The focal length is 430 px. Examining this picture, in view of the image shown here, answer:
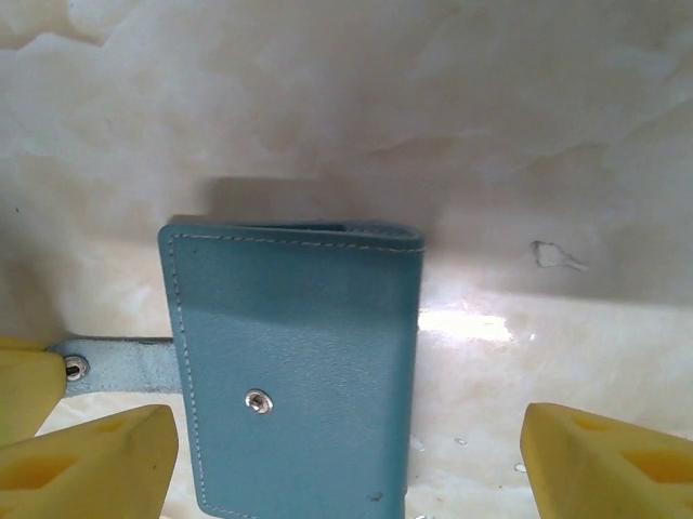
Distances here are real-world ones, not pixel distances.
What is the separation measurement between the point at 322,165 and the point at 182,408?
0.348ft

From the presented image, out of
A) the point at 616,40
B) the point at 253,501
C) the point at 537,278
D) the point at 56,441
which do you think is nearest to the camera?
the point at 56,441

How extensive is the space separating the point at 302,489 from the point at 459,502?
0.193ft

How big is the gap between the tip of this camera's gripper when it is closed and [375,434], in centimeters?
3.6

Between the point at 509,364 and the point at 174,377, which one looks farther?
the point at 174,377

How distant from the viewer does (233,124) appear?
117 millimetres

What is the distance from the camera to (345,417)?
12.5cm

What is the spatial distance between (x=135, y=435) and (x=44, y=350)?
0.352 ft

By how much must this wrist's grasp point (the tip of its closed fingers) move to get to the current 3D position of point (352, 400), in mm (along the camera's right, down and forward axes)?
(1, 4, 29)

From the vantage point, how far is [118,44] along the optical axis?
0.375 ft

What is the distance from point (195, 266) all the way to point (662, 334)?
0.438 ft

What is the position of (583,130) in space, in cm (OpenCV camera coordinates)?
(5.8, -3.3, 10.4)

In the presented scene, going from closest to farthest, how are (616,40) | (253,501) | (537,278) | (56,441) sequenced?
(56,441) → (616,40) → (537,278) → (253,501)

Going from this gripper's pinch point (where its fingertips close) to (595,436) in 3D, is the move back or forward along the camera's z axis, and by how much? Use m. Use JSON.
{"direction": "back", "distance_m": 0.020}

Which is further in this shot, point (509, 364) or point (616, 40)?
point (509, 364)

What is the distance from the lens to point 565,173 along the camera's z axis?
10.9 cm

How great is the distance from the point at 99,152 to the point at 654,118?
150 millimetres

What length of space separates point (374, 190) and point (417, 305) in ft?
0.110

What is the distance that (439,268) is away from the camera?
123 millimetres

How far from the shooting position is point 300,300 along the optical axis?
0.376ft

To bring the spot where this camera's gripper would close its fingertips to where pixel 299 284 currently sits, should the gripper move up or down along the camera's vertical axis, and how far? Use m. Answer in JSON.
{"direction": "up", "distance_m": 0.030}

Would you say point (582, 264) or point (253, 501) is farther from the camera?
point (253, 501)

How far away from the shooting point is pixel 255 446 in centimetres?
13.7

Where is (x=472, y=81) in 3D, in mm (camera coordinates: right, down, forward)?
(31, -45, 104)

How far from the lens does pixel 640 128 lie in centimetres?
10.2

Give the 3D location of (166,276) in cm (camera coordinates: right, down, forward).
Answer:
(-5.2, 0.4, 12.3)

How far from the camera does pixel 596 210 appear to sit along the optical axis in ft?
0.363
